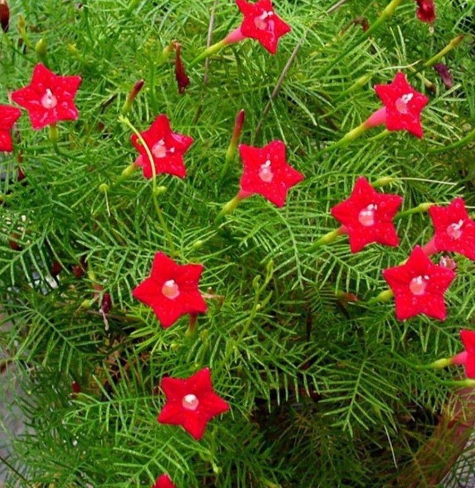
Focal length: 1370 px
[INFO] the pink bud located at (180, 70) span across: 0.3cm
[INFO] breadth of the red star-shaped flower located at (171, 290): 1.7cm
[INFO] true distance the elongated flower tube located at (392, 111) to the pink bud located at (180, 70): 6.7cm
